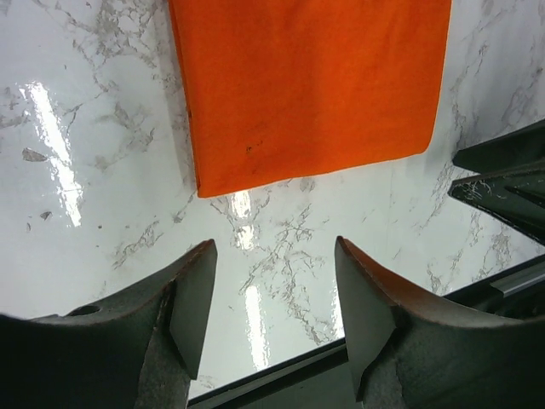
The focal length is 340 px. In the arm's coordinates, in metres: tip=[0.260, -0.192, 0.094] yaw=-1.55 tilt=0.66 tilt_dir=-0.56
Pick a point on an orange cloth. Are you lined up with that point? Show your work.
Orange cloth: at (303, 87)
Spot straight below the gripper: (224, 195)
Error right in the picture ≈ 0.044 m
Error up in the picture ≈ 0.068 m
Picture right, in the arm's axes = (cos(yaw), sin(yaw)) = (cos(-1.55), sin(-1.55)) = (0.021, -1.000)
Picture up, in the arm's axes = (-sin(yaw), cos(yaw)) = (1.000, 0.021)
Move = error right · picture right + error up · picture up = 0.044 · (0.021, -1.000) + 0.068 · (1.000, 0.021) = (0.069, -0.043) m
New position = tip + move = (0.260, -0.192) + (0.069, -0.043) = (0.329, -0.235) m
Length of the move = √(0.069² + (-0.043)²) = 0.081 m
Lined up (within 0.02 m)? 0.081 ≥ 0.02, so no
